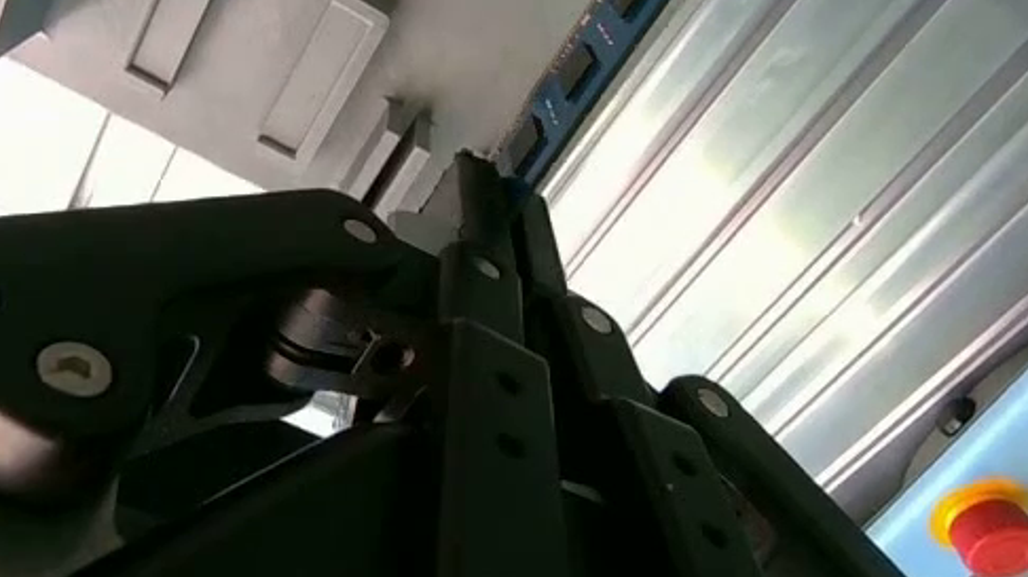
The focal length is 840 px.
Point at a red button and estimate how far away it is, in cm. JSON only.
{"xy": [997, 540], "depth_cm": 29.7}
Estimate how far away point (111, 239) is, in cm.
9.2
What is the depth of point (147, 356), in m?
0.08
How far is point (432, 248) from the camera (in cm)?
13.3
